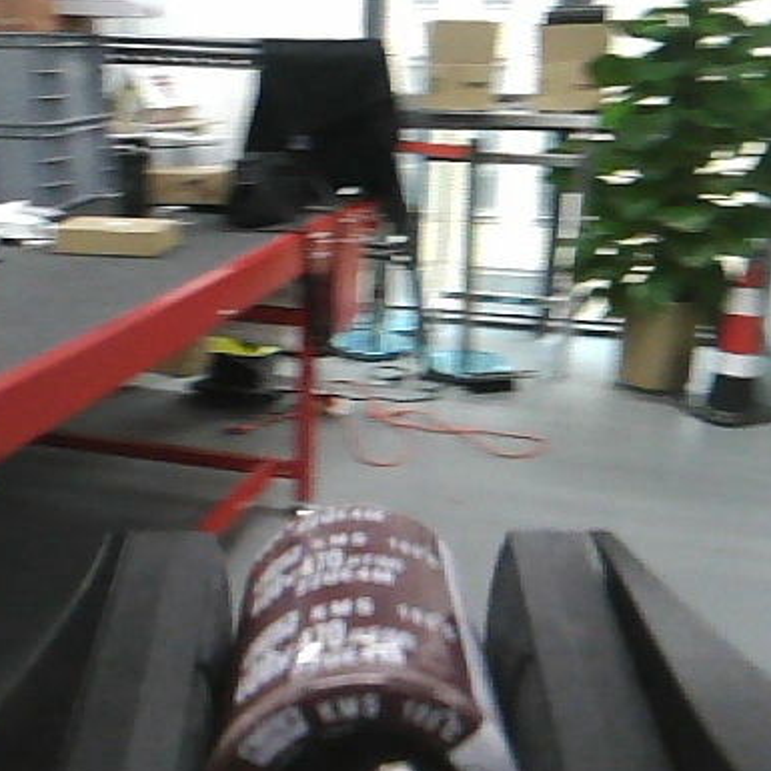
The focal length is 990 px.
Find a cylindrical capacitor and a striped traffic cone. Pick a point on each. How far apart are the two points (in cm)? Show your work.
Cylindrical capacitor: at (361, 737), depth ≈ 8.5 cm
Striped traffic cone: at (721, 405), depth ≈ 310.8 cm
Gap across the image ≈ 115.4 cm
Depth gap = 310.8 − 8.5 = 302.3 cm
Total distance = √(gap across the image² + depth gap²) = √(115.4² + 302.3²) = 323.6 cm
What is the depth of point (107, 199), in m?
2.586
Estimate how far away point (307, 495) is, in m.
2.531
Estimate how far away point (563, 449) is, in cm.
288.2
